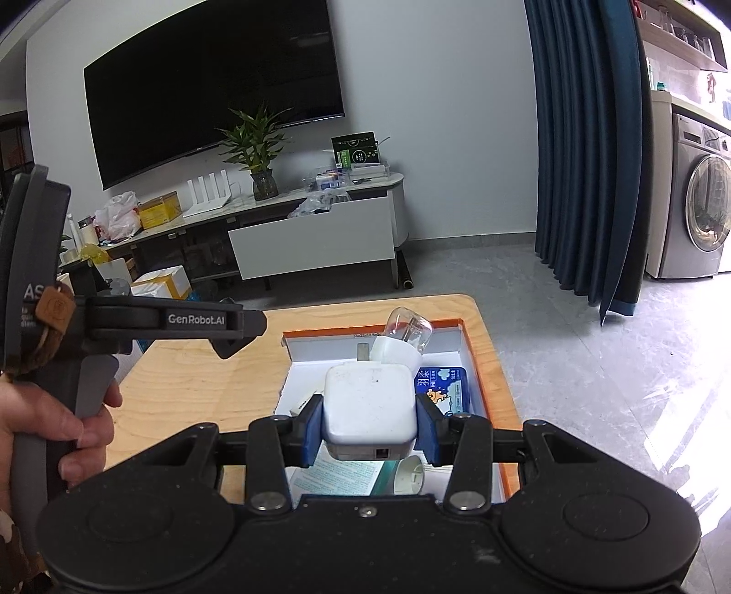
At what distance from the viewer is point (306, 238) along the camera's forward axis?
3.922 feet

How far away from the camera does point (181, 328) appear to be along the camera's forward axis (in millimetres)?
142

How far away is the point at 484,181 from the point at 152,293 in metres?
1.561

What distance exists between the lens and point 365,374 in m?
0.132

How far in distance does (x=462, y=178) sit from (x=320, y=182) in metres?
0.703

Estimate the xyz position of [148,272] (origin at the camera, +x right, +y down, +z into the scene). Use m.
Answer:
(-1.048, -0.228, 1.386)

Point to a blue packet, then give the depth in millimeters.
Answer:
[441, 389], 332 millimeters

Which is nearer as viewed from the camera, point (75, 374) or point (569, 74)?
point (75, 374)

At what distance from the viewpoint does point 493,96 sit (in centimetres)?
125.3

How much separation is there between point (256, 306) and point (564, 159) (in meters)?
1.465

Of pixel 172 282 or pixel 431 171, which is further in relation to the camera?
pixel 431 171

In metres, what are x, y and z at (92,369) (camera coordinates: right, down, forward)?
(-0.138, 0.025, 0.129)

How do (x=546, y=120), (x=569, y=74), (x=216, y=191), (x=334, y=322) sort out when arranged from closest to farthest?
(x=334, y=322)
(x=569, y=74)
(x=546, y=120)
(x=216, y=191)

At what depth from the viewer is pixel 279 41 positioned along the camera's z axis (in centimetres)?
108.4

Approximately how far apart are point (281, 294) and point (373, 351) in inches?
49.63

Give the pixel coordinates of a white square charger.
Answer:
(369,409)

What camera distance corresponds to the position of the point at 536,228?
1.635 metres

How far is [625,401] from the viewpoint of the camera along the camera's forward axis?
28.72 inches

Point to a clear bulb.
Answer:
(405, 338)

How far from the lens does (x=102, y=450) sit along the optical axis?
0.135 metres
